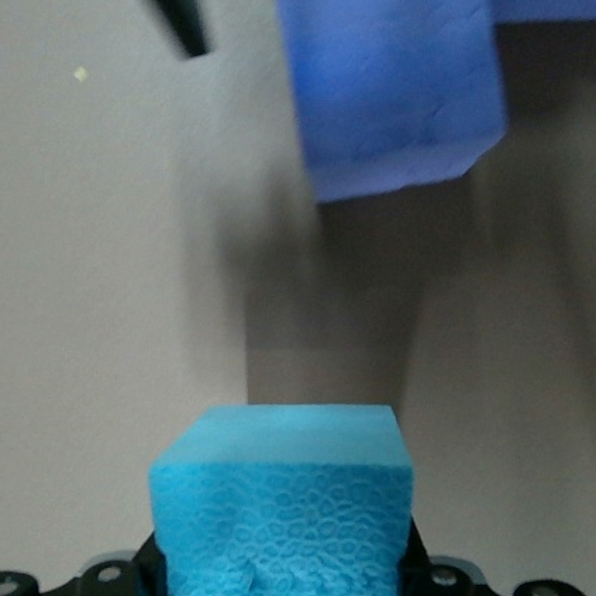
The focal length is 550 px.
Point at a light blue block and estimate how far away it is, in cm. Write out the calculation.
Position in the image: (282, 503)
Edges: (157, 537), (406, 535)
Size in pixels = √((406 - 157)² + (537 - 535)²) = 249 px
Physical size ≈ 5.5 cm
Distance = focal length · physical size / size in pixels = 550 · 5.5 / 249 = 12.1 cm
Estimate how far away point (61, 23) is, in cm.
20.7
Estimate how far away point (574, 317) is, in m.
0.21
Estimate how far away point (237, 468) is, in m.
0.12
